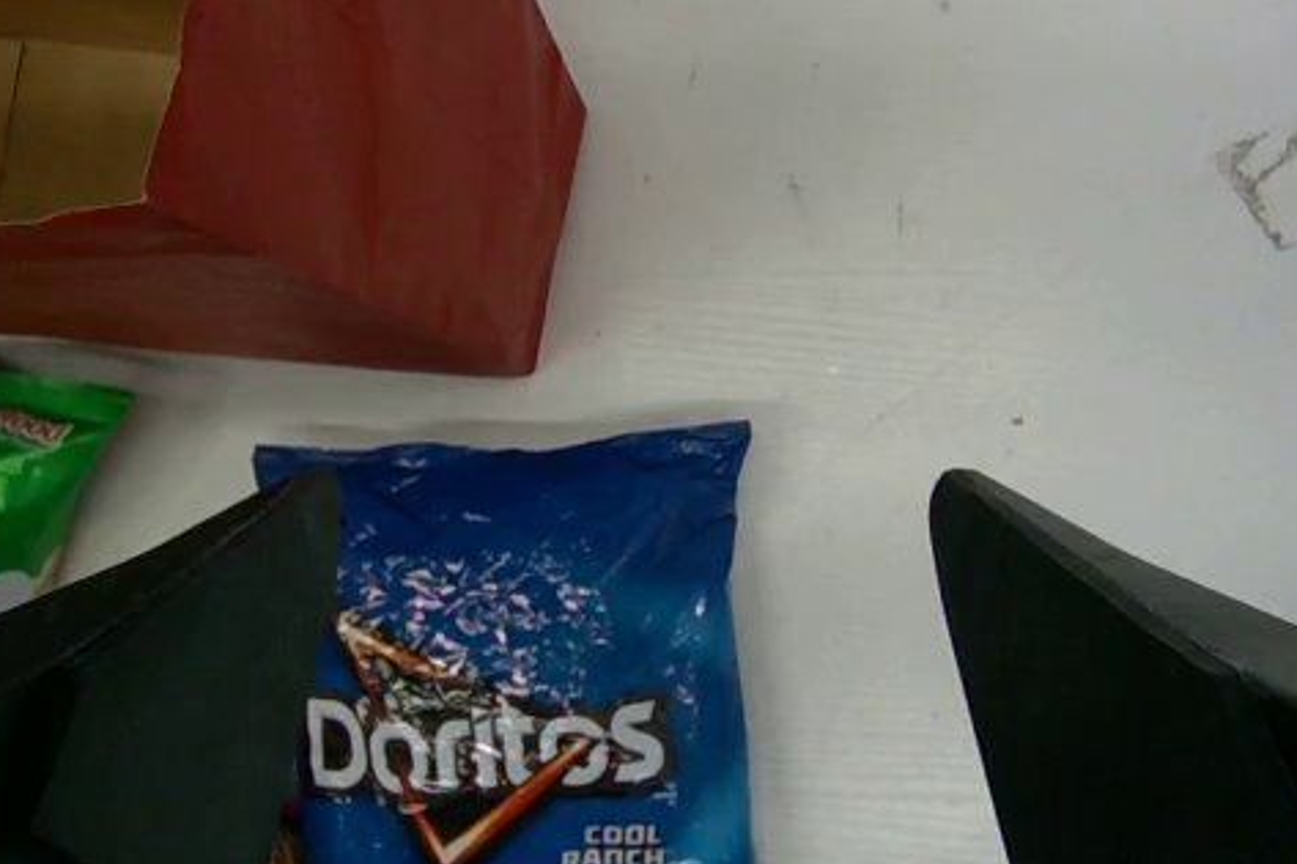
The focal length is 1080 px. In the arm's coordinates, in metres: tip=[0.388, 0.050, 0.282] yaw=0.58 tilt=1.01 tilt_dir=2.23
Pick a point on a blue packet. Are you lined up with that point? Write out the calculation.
Blue packet: at (527, 785)
Where the gripper would land, going straight down: (725, 504)
Offset right in the picture ≈ -0.069 m
Offset up in the picture ≈ -0.097 m
Picture right, in the arm's axes = (cos(yaw), sin(yaw)) = (cos(0.58), sin(0.58)) = (0.836, 0.548)
Picture up, in the arm's axes = (-sin(yaw), cos(yaw)) = (-0.548, 0.836)
Move = offset right · picture right + offset up · picture up = -0.069 · (0.836, 0.548) + (-0.097) · (-0.548, 0.836) = (-0.005, -0.119) m
Target = tip + move = (0.388, 0.050) + (-0.005, -0.119) = (0.383, -0.069) m
Distance to move = √((-0.005)² + (-0.119)²) = 0.119 m
Lined up (within 0.02 m)? 0.119 ≥ 0.02, so no
